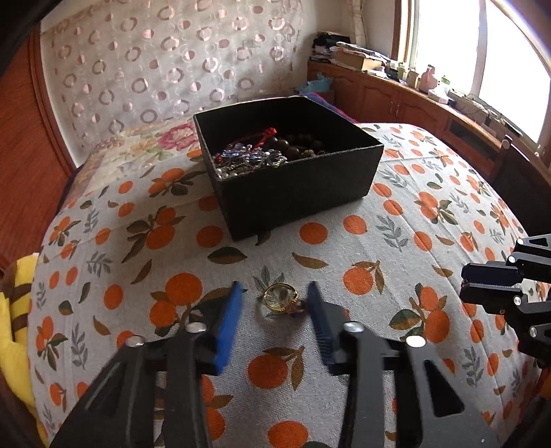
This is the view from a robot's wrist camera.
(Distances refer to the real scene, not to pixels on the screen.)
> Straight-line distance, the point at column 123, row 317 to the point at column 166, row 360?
Just about 8.5 cm.
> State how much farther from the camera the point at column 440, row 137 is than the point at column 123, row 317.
I'd say 75.5 cm.
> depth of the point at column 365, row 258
Its depth is about 14.3 cm.
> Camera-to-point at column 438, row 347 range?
9.8 cm or so.
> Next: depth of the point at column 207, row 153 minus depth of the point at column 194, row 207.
About -4.8 cm.
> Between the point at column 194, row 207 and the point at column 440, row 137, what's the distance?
Roughly 136.7 cm in a straight line.
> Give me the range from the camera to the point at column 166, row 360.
It's 6.1 cm away.
